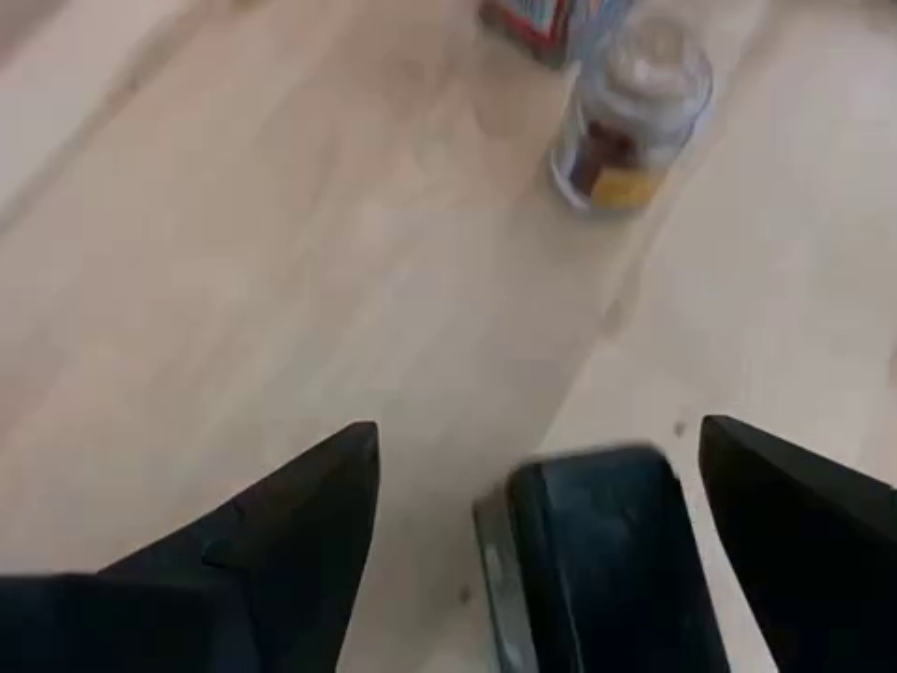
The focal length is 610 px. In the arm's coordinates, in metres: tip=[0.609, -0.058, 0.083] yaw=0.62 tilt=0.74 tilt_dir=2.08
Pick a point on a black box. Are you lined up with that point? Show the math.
Black box: at (593, 548)
Where the gripper would land if lowered vertically: (483, 496)
Gap right in the picture ~ 0.010 m
Gap up in the picture ~ -0.018 m
Picture right, in the arm's axes = (cos(yaw), sin(yaw)) = (cos(0.62), sin(0.62)) = (0.814, 0.581)
Picture up, in the arm's axes = (-sin(yaw), cos(yaw)) = (-0.581, 0.814)
Move = gap right * picture right + gap up * picture up = 0.010 * (0.814, 0.581) + (-0.018) * (-0.581, 0.814) = (0.019, -0.009) m
Target = tip + move = (0.609, -0.058) + (0.019, -0.009) = (0.628, -0.067) m
Distance to move = sqrt(0.019**2 + (-0.009)**2) = 0.021 m
Lined up (within 0.02 m)? 0.021 >= 0.02, so no
